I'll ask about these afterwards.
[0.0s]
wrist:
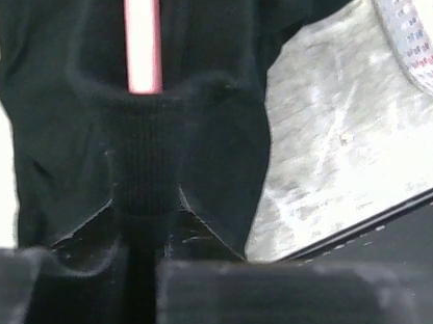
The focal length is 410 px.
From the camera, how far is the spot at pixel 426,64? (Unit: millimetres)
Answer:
It's about 350 millimetres away.
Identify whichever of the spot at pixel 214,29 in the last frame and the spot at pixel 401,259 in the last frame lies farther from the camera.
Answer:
It would be the spot at pixel 401,259 in the last frame.
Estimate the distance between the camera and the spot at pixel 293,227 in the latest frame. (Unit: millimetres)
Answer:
The camera is 374 millimetres from the spot at pixel 293,227 in the latest frame.
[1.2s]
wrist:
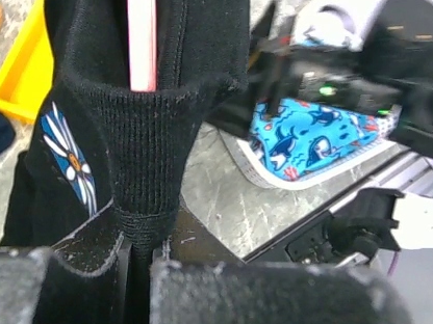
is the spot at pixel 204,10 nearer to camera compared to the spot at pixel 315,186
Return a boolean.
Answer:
true
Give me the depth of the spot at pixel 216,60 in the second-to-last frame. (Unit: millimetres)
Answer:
The spot at pixel 216,60 in the second-to-last frame sits about 91 millimetres away.
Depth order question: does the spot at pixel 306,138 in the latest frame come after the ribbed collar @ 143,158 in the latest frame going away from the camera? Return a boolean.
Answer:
true
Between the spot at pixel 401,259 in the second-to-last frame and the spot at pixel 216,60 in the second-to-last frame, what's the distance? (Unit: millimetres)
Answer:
About 356 millimetres apart.
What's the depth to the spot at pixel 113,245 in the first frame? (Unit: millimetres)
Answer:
That's 81 millimetres.
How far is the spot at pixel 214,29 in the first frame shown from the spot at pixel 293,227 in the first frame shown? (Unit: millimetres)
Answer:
Looks like 304 millimetres.
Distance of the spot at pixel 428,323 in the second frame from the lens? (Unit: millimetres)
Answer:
Somewhere near 736 millimetres.
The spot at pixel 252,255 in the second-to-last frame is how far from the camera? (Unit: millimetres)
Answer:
The camera is 367 millimetres from the spot at pixel 252,255 in the second-to-last frame.
